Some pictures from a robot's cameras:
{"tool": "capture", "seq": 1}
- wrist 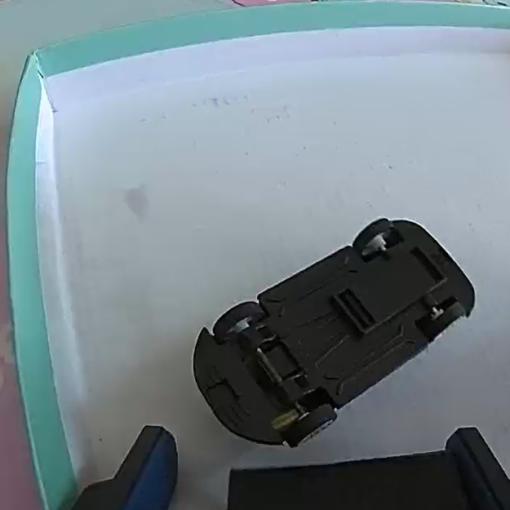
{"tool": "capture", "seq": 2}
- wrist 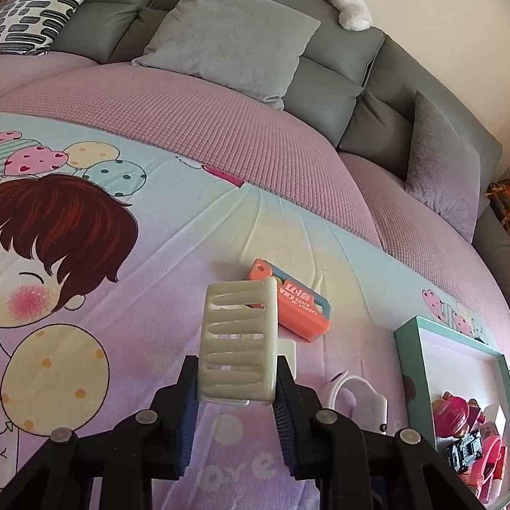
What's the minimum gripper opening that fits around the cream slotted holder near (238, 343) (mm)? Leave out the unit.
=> 30
